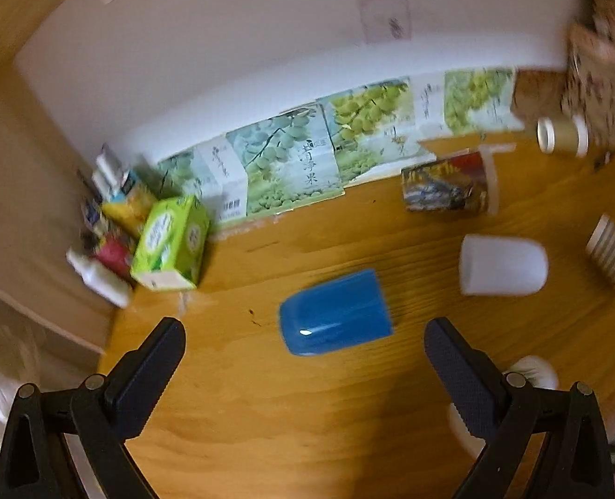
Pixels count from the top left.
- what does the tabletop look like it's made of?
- wood, or something wood-look
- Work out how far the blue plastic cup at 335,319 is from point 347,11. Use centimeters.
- 37.2 centimetres
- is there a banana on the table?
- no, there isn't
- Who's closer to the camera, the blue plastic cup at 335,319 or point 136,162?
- the blue plastic cup at 335,319
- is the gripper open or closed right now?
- it's open
